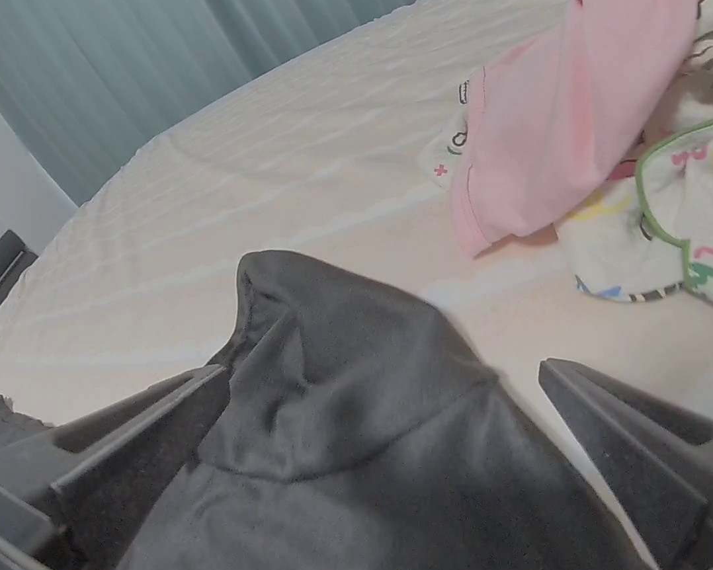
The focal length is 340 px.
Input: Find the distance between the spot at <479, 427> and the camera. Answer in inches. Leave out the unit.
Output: 4.1
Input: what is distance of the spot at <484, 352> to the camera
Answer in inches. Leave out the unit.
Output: 5.1
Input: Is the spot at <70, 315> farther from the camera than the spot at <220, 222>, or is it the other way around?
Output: spot at <70, 315>
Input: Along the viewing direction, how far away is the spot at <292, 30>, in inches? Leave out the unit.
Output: 42.2
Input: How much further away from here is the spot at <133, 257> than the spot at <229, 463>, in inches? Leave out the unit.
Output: 9.4
